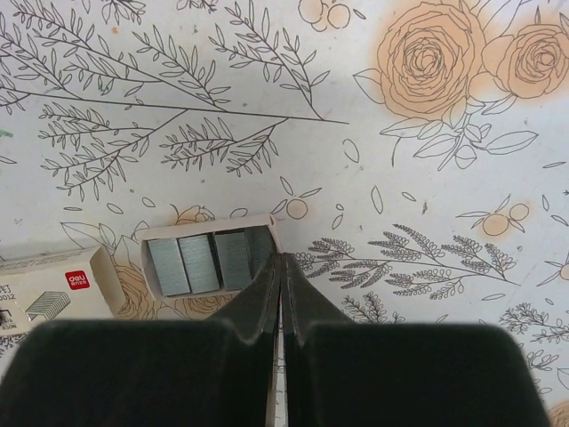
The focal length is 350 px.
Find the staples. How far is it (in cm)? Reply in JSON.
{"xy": [200, 264], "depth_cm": 14.8}
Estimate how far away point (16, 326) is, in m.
0.155
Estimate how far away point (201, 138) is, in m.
0.142
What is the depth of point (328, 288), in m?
0.167
